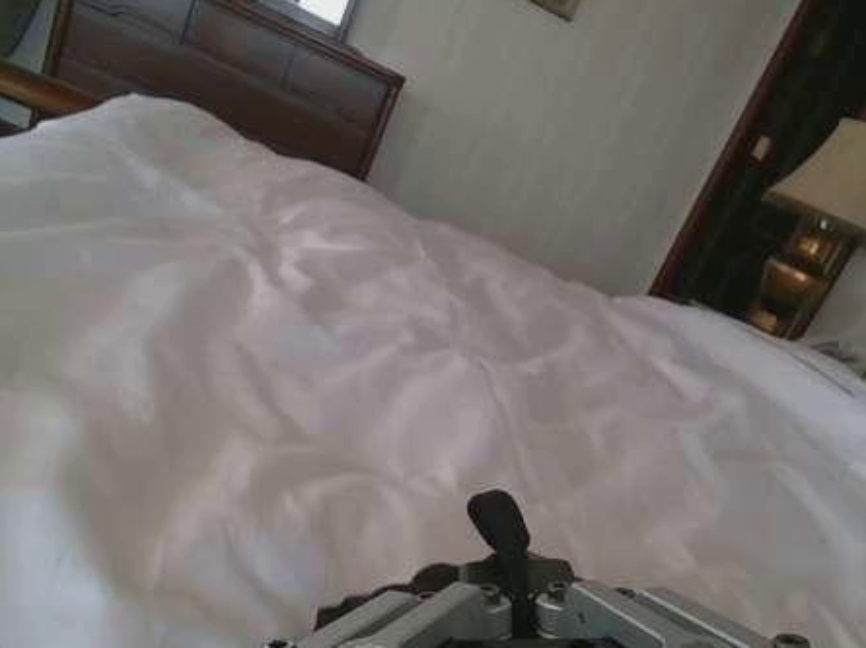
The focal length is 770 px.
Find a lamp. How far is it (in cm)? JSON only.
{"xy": [847, 183], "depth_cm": 232.7}
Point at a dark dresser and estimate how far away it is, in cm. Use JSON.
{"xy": [146, 28], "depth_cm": 257.5}
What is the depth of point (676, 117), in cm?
352.6
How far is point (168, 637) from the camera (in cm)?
24.6
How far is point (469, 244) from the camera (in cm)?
139.1
